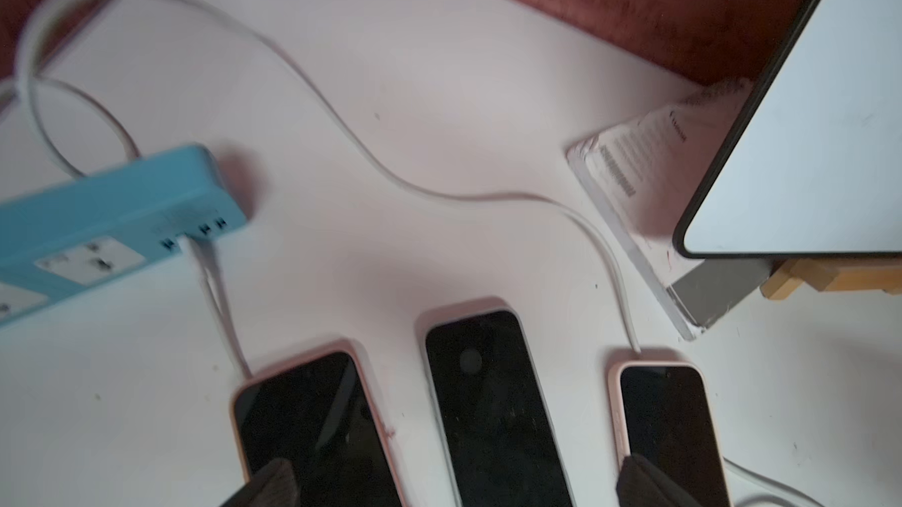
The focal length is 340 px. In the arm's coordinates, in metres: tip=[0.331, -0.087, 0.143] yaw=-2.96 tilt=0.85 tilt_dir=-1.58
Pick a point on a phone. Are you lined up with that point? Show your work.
Phone: at (515, 503)
Going straight down, the gripper lands at: (414, 442)
Offset right in the picture ≈ 0.063 m
Offset up in the picture ≈ -0.033 m
Picture right, in the arm's axes = (cos(yaw), sin(yaw)) = (cos(-2.96), sin(-2.96)) = (-0.984, -0.181)
Picture up, in the arm's axes = (-sin(yaw), cos(yaw)) = (0.181, -0.984)
Move = offset right · picture right + offset up · picture up = 0.063 · (-0.984, -0.181) + (-0.033) · (0.181, -0.984) = (-0.068, 0.021) m
New position = tip + move = (0.331, -0.087) + (-0.068, 0.021) = (0.263, -0.066) m
Distance to move = √((-0.068)² + 0.021²) = 0.071 m
Lined up (within 0.02 m)? 0.071 ≥ 0.02, so no
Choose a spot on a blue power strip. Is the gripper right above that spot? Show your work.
Blue power strip: at (67, 238)
Going straight down, the gripper lands at: (414, 442)
Offset right in the picture ≈ -0.185 m
Offset up in the picture ≈ 0.095 m
Picture right, in the arm's axes = (cos(yaw), sin(yaw)) = (cos(-2.96), sin(-2.96)) = (-0.984, -0.181)
Picture up, in the arm's axes = (-sin(yaw), cos(yaw)) = (0.181, -0.984)
Move = offset right · picture right + offset up · picture up = -0.185 · (-0.984, -0.181) + 0.095 · (0.181, -0.984) = (0.199, -0.060) m
New position = tip + move = (0.331, -0.087) + (0.199, -0.060) = (0.530, -0.147) m
Distance to move = √(0.199² + (-0.060)²) = 0.208 m
Lined up (within 0.02 m)? 0.208 ≥ 0.02, so no
